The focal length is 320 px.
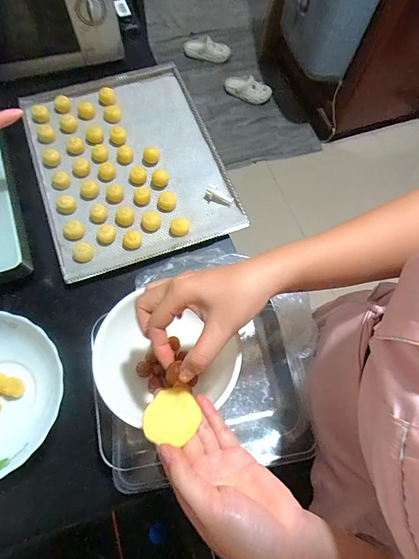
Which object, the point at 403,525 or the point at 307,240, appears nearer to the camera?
the point at 403,525

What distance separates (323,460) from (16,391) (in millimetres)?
393

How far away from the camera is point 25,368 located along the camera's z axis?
44.7 cm

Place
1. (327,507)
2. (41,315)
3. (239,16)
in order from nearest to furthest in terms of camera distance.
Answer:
(327,507)
(41,315)
(239,16)

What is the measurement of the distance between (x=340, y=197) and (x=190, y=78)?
43.77 inches

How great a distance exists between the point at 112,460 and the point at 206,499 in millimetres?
202

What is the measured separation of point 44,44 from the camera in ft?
1.96

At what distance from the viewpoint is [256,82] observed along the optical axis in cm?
174.6

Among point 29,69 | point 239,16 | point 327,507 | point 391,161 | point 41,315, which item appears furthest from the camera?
point 239,16

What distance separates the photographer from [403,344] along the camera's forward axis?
214 millimetres

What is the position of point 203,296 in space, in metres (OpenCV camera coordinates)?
(-0.005, 0.015, 0.274)

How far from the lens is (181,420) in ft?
0.95

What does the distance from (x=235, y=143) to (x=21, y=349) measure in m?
1.51

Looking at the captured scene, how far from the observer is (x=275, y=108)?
173.6 centimetres

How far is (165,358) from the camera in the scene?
0.30 m

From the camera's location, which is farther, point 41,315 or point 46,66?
point 46,66

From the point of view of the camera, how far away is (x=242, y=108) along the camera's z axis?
5.709 feet

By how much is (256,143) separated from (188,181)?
1273 millimetres

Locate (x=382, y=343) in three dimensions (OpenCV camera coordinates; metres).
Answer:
(0.126, 0.047, 0.236)

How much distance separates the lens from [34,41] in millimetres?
590

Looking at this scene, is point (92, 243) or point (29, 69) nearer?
point (92, 243)

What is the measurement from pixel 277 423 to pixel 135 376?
0.631 ft

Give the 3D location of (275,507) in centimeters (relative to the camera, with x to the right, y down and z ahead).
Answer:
(5.0, 17.3, 24.5)
